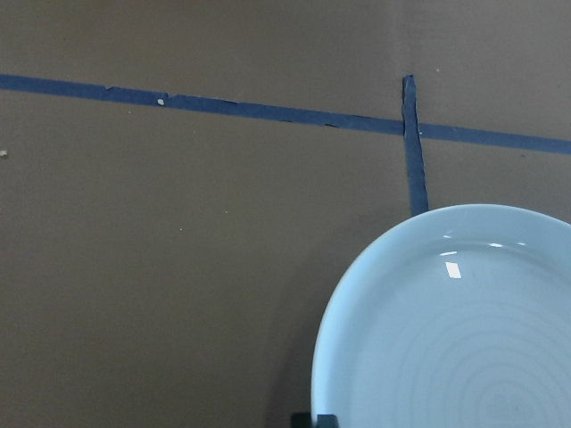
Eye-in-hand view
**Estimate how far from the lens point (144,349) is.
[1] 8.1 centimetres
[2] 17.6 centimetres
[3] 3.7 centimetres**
[2]

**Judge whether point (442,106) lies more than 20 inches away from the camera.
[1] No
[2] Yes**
[1]

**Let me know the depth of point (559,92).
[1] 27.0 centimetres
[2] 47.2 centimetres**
[1]

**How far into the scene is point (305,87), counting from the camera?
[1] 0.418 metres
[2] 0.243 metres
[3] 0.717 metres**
[2]

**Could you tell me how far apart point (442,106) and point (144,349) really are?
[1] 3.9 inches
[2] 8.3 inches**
[2]

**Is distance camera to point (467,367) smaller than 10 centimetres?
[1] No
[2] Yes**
[1]

